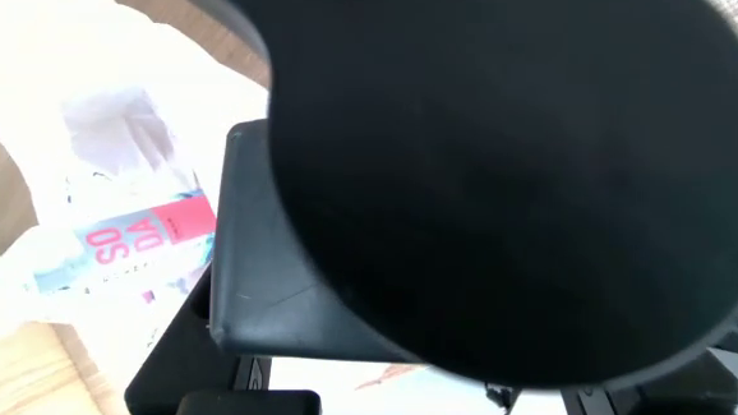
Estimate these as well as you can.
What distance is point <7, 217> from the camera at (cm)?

Its depth is about 52 cm.

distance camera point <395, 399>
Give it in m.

The depth is 0.33 m.

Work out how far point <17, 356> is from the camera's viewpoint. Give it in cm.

I'd estimate 52 cm.

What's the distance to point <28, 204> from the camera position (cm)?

Roughly 50 cm from the viewpoint.

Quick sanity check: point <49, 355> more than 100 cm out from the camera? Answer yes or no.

no

